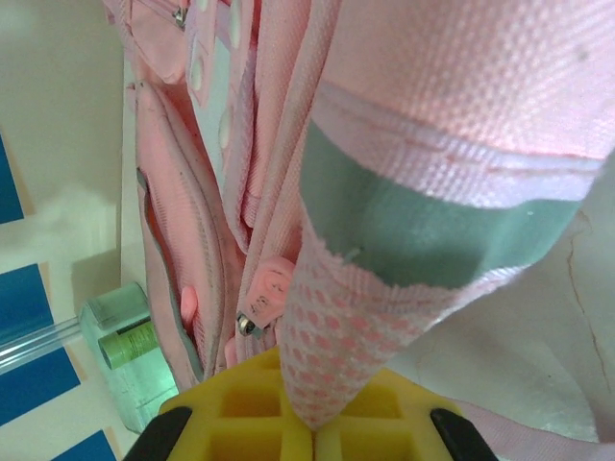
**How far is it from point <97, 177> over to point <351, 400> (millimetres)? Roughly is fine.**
637

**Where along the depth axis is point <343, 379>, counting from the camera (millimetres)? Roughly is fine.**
59

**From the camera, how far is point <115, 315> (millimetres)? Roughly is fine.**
644

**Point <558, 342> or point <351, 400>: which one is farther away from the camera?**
point <558, 342>

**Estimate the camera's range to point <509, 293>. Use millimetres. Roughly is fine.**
185

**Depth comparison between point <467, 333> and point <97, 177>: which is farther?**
point <97, 177>

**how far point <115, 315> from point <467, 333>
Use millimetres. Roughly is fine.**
608

